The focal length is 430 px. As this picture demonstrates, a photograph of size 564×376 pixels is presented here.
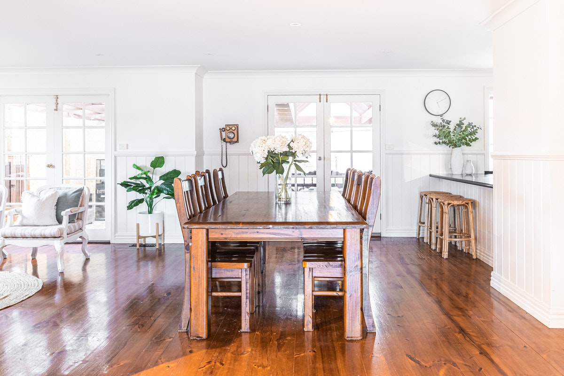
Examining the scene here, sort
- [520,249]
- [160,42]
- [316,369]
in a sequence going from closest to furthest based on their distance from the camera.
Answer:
[316,369] < [520,249] < [160,42]

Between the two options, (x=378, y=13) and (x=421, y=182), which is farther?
(x=421, y=182)

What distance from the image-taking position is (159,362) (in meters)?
2.30

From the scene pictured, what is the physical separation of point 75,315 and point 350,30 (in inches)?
132

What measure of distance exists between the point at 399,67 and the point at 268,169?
3.25 meters

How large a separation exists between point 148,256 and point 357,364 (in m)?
3.37

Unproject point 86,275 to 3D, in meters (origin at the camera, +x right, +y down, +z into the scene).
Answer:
(-1.88, 0.84, 4.12)

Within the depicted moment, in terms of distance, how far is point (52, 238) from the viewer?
432 cm

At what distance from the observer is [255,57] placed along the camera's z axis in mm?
5109

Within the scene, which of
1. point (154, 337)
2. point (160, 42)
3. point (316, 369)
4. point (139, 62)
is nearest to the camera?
point (316, 369)

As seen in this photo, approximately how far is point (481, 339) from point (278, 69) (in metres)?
4.25

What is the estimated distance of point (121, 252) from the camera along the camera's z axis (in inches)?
205

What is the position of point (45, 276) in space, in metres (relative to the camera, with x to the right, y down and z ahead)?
(-2.26, 0.84, 4.09)

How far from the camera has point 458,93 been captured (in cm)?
595

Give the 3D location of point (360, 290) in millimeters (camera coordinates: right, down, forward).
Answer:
(468, 614, 2566)

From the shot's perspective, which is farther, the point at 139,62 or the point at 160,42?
the point at 139,62

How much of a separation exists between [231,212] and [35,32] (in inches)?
110

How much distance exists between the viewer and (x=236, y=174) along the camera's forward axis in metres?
6.09

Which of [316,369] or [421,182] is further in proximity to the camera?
[421,182]

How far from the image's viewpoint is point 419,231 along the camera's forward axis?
19.1 feet

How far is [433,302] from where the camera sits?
3.26 metres

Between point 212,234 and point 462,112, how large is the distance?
4661 mm

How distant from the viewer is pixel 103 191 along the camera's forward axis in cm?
582
